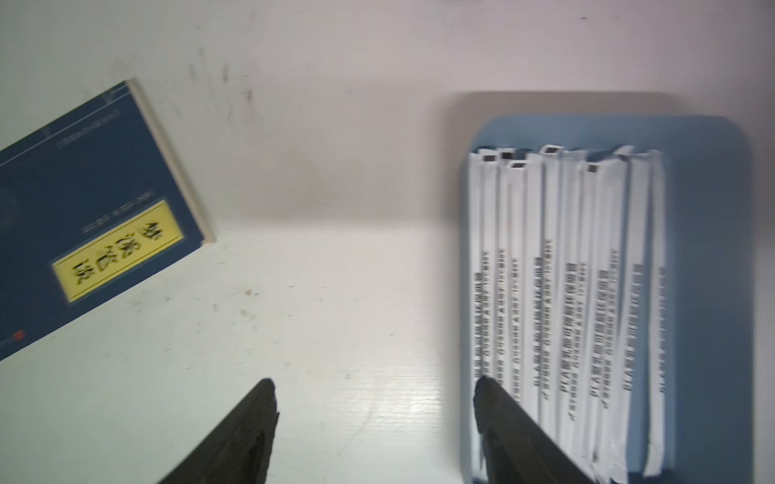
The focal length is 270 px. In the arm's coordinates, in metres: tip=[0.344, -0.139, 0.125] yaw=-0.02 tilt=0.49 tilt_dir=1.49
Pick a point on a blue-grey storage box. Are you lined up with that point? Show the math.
Blue-grey storage box: at (703, 145)
Going straight down, the gripper lands at: (379, 311)
Error right in the image ≈ 0.228 m
Error up in the image ≈ 0.113 m
Image right, in the arm's axes = (cos(yaw), sin(yaw)) = (cos(-0.02), sin(-0.02)) = (1.000, -0.020)
Image up, in the arm's axes = (-sin(yaw), cos(yaw)) = (0.020, 1.000)
Move = error right · image right + error up · image up = 0.228 · (1.000, -0.020) + 0.113 · (0.020, 1.000) = (0.230, 0.108) m
New position = tip + move = (0.344, -0.139) + (0.230, 0.108) = (0.574, -0.031) m
Distance to move = √(0.230² + 0.108²) = 0.254 m
Lined up (within 0.02 m)? 0.254 ≥ 0.02, so no
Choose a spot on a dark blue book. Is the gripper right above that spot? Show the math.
Dark blue book: at (101, 214)
Going straight down, the gripper lands at: (379, 311)
Error right in the image ≈ -0.204 m
Error up in the image ≈ 0.072 m
Image right, in the arm's axes = (cos(yaw), sin(yaw)) = (cos(-0.02), sin(-0.02)) = (1.000, -0.020)
Image up, in the arm's axes = (-sin(yaw), cos(yaw)) = (0.020, 1.000)
Move = error right · image right + error up · image up = -0.204 · (1.000, -0.020) + 0.072 · (0.020, 1.000) = (-0.203, 0.076) m
New position = tip + move = (0.344, -0.139) + (-0.203, 0.076) = (0.141, -0.063) m
Distance to move = √((-0.203)² + 0.076²) = 0.217 m
Lined up (within 0.02 m)? 0.217 ≥ 0.02, so no
